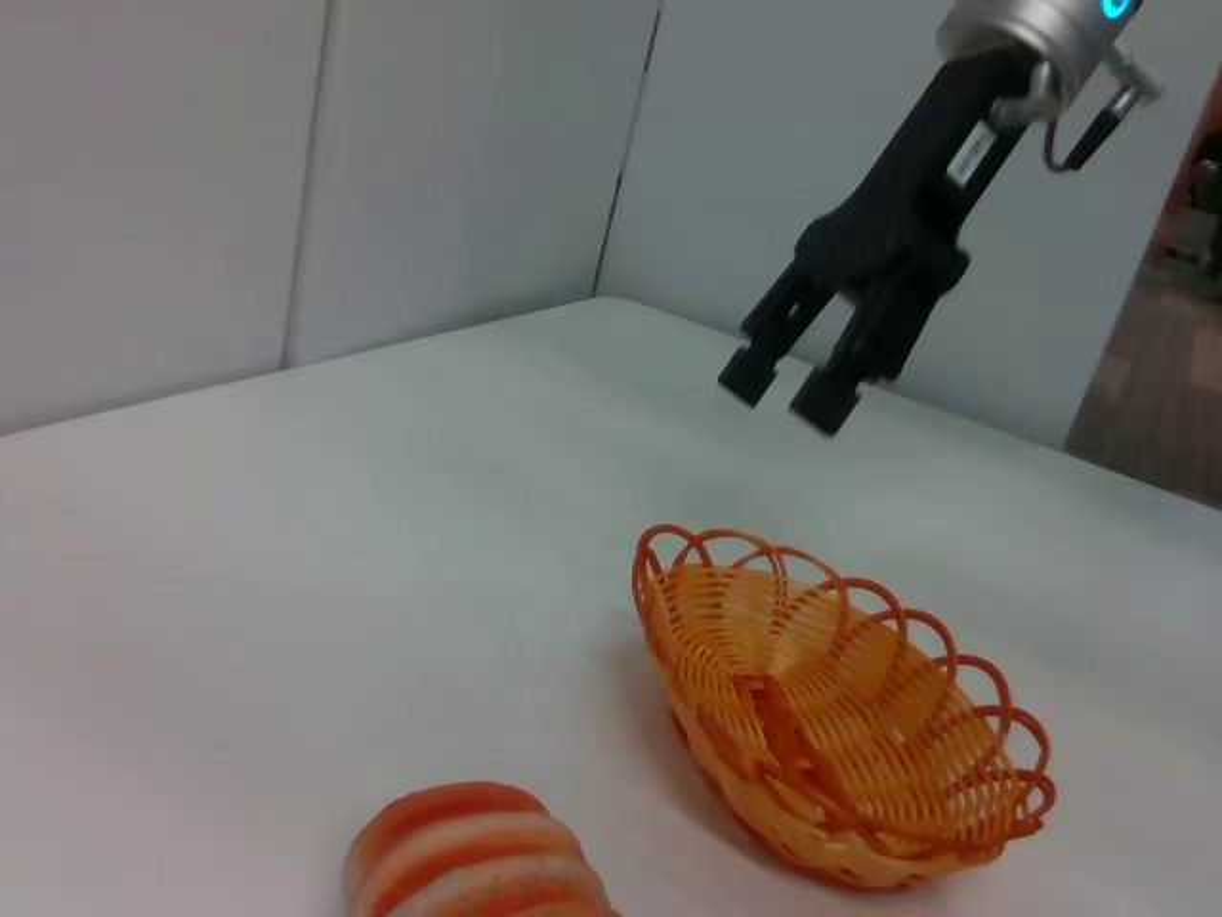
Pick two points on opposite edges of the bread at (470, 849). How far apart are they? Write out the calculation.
Physical size ~ 5.5 cm
Edge pixels: (350, 849), (581, 849)
Size in pixels = 581 - 350 = 231 px
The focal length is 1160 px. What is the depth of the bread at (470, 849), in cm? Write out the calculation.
Depth = focal length * physical size / size in pixels = 1160 * 5.5 / 231 = 27.6 cm
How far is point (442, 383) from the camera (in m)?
0.660
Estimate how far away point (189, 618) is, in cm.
39.3
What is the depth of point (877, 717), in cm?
39.3
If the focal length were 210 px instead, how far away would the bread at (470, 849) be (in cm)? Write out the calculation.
Depth = focal length * physical size / size in pixels = 210 * 5.5 / 231 = 5.0 cm
